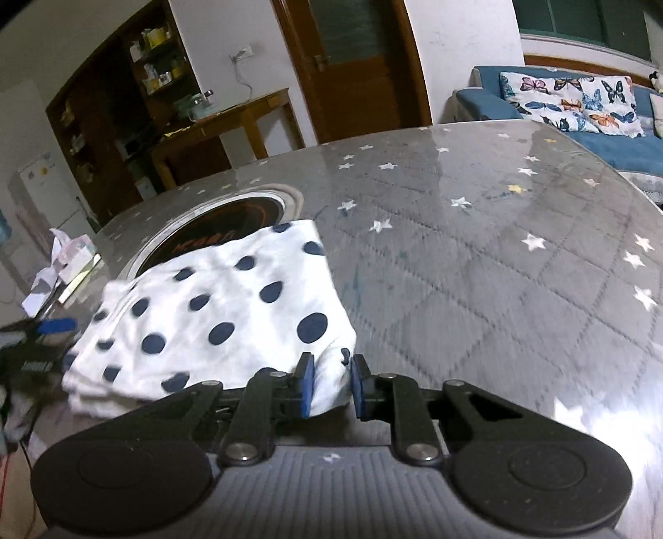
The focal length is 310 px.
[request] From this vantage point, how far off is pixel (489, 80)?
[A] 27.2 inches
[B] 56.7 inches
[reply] B
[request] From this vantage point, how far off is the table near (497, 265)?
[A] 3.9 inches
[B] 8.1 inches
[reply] B
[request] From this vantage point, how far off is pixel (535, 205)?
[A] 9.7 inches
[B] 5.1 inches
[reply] A
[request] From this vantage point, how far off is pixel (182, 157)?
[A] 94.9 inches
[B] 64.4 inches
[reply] A
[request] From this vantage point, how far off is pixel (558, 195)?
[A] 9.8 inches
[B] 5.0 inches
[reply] A
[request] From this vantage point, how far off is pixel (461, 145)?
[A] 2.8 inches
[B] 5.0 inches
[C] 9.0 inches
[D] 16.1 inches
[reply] D
